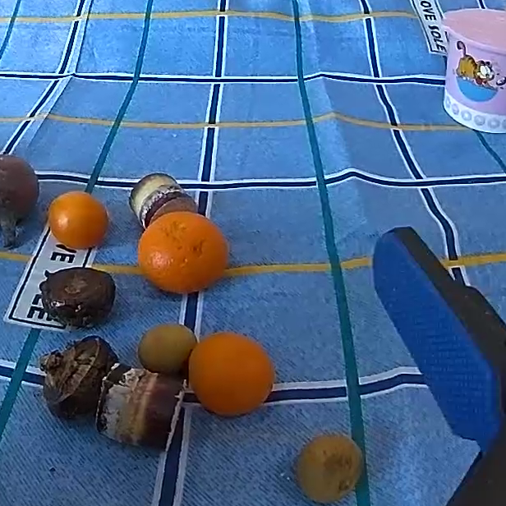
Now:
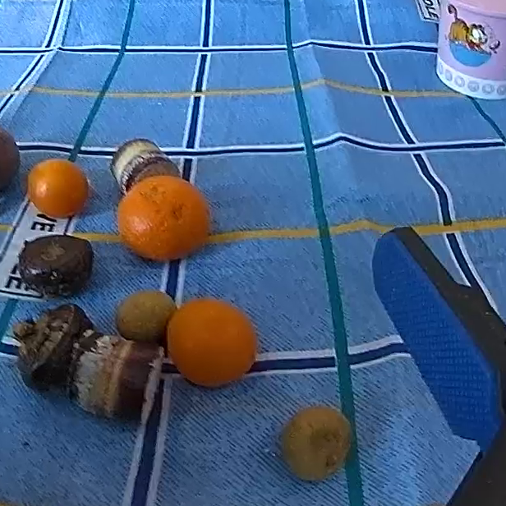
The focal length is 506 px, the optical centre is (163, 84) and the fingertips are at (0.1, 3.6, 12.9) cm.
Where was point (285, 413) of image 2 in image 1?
[299, 440]
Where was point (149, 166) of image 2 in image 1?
[169, 201]
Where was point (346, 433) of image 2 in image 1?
[357, 459]
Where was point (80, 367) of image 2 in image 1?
[109, 399]
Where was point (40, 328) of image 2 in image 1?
[68, 362]
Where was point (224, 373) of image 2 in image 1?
[242, 402]
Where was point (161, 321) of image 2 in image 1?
[182, 354]
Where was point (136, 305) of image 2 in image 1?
[158, 337]
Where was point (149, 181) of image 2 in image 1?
[169, 217]
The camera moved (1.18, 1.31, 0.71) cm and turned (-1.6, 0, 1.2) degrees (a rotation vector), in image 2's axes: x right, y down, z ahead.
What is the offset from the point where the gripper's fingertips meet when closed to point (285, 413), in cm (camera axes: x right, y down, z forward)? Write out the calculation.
In image 1: (299, 440)
Lens distortion: too large to triangulate
Depth by eye ≈ 16.5 cm
Right of the camera ≈ 4.8 cm
Down from the camera ≈ 13.0 cm
From the fingertips = (right, down, depth) - fingertips = (4.8, 13.0, 16.5) - (0.1, 3.6, 12.9) = (4.7, 9.4, 3.6) cm
Between the fingers? no
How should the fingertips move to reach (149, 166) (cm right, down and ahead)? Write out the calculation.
In image 1: (169, 201)
Lens distortion: small
Without the rotation = (169, 201) rotated by (1.6, 0, -1.2) degrees = (171, 186)
Disparity in x = 171 - 149 = 22 px
Pixels from centre = 171 - 163 = 8 px
Depth = (focal length × move right - pixels from centre × move ahead) / disparity = (506 × 1.18 - 8 × 0.71) / 22 = (597.08 - 5.68) / 22 = 591.4 / 22 = 26.9 cm
Right of the camera = (x - centre x) × depth / focal length = (149 - 163) × 26.9 / 506 = -0.7 cm
Down from the camera = (y - centre y) × depth / focal length = (166 - 84) × 26.9 / 506 = 4.4 cm
From the fingertips = (right, down, depth) - fingertips = (-0.7, 4.4, 26.9) - (0.1, 3.6, 12.9) = (-0.8, 0.8, 14.0) cm
Between the fingers? no
